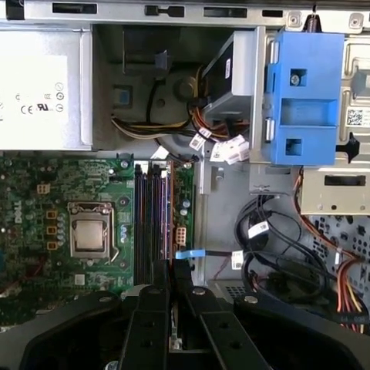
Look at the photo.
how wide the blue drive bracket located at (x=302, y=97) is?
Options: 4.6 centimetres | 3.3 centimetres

4.6 centimetres

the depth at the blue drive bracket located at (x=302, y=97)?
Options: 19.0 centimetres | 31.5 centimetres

19.0 centimetres

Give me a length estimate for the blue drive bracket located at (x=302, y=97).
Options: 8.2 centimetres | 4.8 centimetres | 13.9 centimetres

8.2 centimetres

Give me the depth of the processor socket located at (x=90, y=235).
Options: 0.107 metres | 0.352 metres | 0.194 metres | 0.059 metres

0.352 metres

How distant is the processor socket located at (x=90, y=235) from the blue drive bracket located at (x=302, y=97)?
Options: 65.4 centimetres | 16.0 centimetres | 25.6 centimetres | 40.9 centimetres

25.6 centimetres

